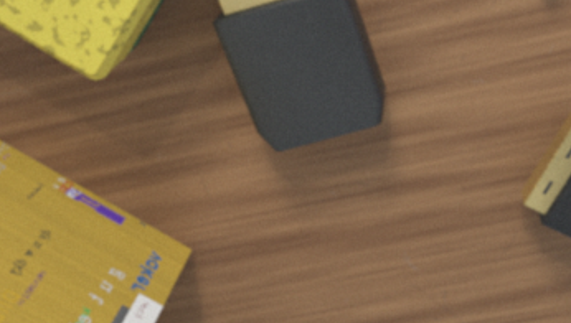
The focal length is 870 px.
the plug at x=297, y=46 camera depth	207 millimeters
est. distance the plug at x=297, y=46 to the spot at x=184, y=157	51 millimeters
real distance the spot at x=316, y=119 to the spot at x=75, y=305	70 millimeters
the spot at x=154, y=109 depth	236 millimeters
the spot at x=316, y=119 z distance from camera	215 millimeters
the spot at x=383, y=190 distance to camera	235 millimeters
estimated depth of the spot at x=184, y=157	241 millimeters
